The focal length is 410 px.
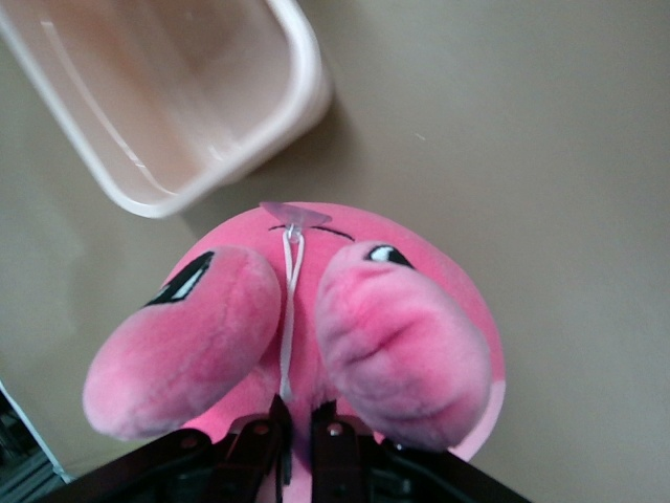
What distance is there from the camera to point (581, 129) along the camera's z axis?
1.279 feet

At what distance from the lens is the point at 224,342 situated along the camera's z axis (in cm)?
11.6

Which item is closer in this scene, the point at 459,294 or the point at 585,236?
the point at 459,294

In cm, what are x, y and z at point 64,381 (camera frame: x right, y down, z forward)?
(-44.7, 21.1, 65.6)

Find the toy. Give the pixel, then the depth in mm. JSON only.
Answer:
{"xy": [398, 335], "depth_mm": 109}

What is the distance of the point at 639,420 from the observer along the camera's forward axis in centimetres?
43.9

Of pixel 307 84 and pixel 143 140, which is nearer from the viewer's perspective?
pixel 307 84

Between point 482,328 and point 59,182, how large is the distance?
605 mm

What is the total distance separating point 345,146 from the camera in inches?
17.77

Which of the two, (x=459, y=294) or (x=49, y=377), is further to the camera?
(x=49, y=377)

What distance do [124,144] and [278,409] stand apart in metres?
0.37

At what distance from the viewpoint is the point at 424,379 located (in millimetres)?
100

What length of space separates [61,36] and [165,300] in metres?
0.41

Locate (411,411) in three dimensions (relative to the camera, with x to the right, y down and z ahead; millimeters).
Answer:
(18, 39, 100)

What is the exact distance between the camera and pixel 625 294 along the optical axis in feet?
1.35

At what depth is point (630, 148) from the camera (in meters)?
0.38

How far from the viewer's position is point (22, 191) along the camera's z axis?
58.3 centimetres

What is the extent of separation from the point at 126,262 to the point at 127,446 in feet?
0.90
